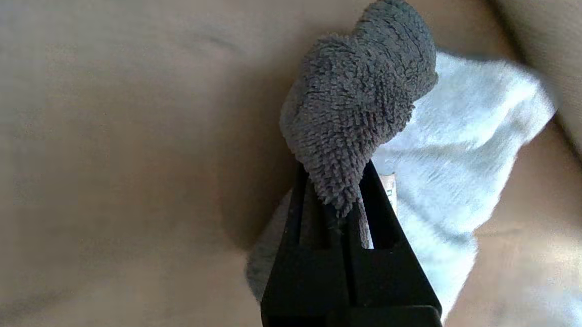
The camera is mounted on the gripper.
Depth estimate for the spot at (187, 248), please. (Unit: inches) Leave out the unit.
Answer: 6.3
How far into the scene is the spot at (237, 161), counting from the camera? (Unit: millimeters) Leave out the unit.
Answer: 168
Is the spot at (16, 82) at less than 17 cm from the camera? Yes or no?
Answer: yes
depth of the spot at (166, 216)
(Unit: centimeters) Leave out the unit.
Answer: 15.3
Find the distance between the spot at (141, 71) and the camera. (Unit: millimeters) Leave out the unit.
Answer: 142
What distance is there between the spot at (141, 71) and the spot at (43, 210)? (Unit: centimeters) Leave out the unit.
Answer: 6.7
